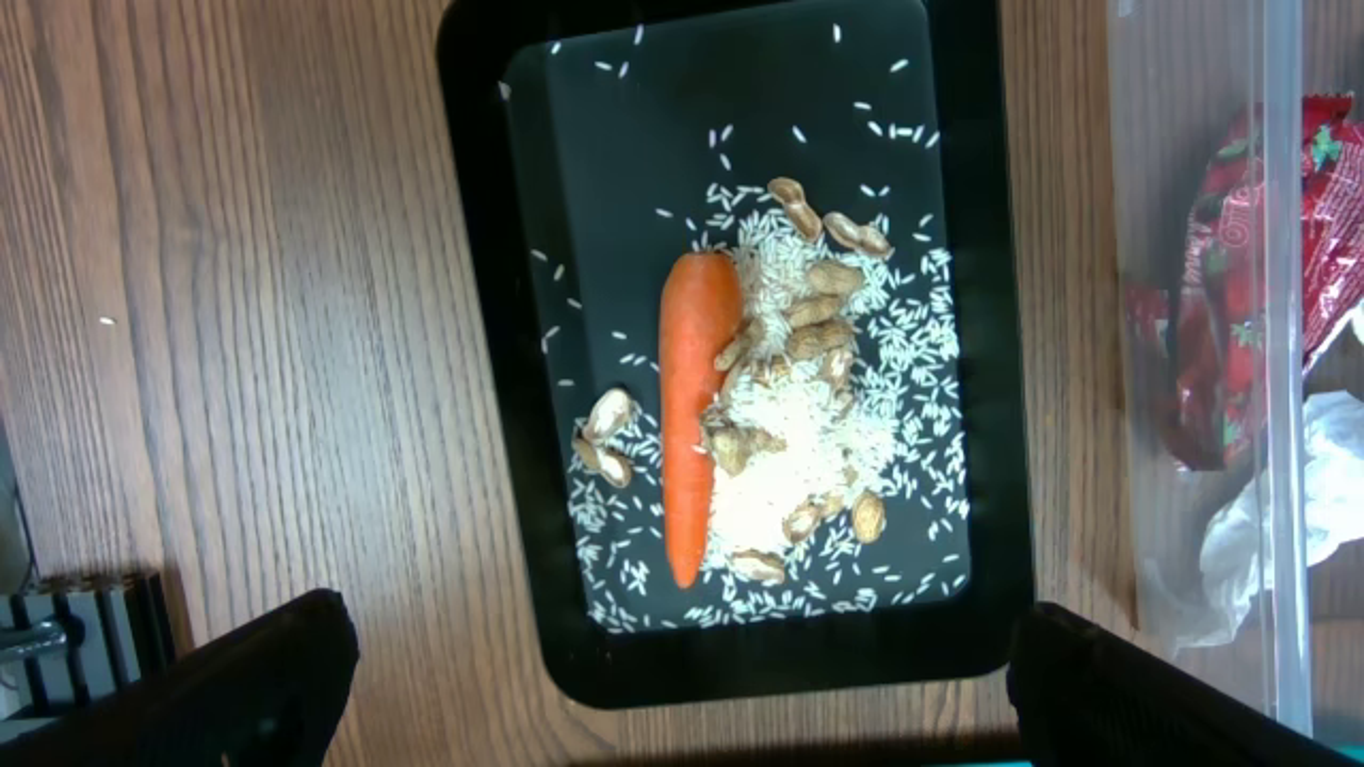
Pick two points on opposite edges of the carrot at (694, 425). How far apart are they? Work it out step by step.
Physical size ≈ 13.7 cm
Edge pixels: (687, 587), (703, 255)
Size in the image = √((703 - 687)² + (587 - 255)²) = 332 px
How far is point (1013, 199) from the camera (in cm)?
27.0
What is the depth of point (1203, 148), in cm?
26.3
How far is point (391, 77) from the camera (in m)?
0.275
